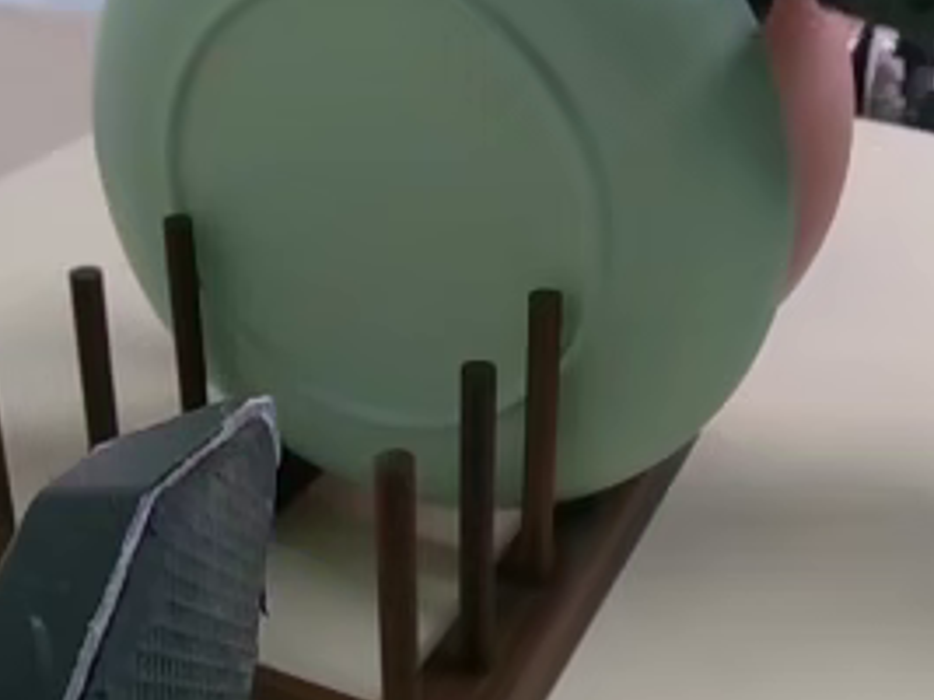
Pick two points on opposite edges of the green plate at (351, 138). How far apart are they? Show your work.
Real size ~ 16.9 cm
Endpoints: (96, 138), (785, 138)
Size in the image = 785 - 96 = 689 px
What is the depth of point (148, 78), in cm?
33.1
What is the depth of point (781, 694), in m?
0.332
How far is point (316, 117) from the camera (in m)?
0.317
